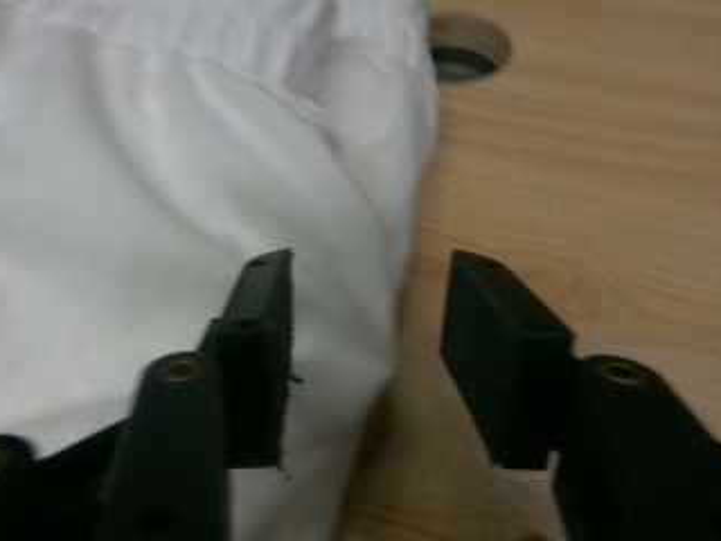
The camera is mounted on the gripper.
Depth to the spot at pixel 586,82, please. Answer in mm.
Approx. 195 millimeters.

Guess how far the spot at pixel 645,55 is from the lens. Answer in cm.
Approx. 20.4 centimeters.

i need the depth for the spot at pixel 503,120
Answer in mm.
Approx. 184 millimeters.

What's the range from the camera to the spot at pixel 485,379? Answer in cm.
Approx. 8.3 centimeters.

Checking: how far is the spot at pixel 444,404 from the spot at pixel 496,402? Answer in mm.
Approx. 52 millimeters.

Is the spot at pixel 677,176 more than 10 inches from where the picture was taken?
No.

